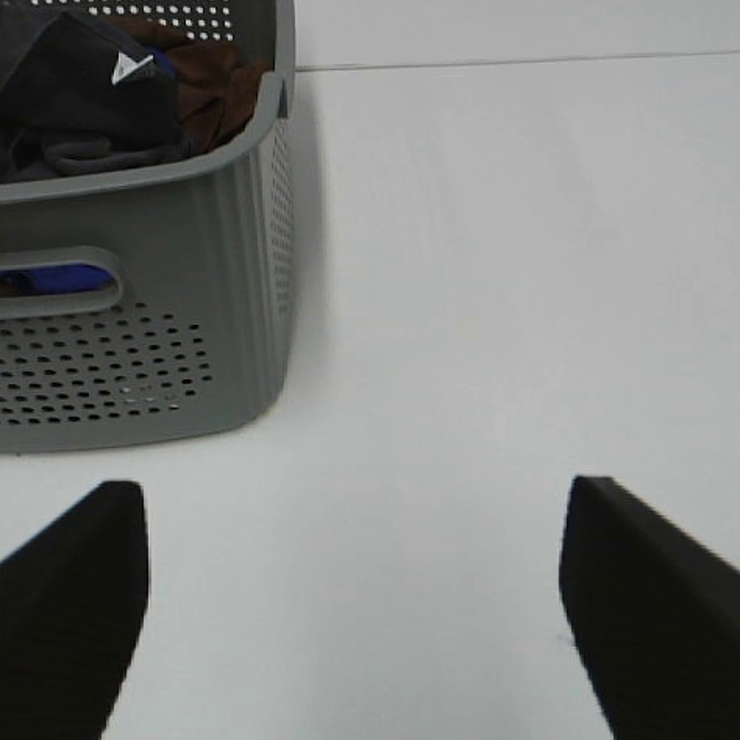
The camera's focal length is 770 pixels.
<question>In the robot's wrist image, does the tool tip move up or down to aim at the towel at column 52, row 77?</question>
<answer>Up</answer>
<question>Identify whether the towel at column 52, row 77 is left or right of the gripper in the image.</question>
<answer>Left</answer>
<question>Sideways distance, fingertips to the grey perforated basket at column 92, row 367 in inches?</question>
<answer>Left by 4.9 inches</answer>
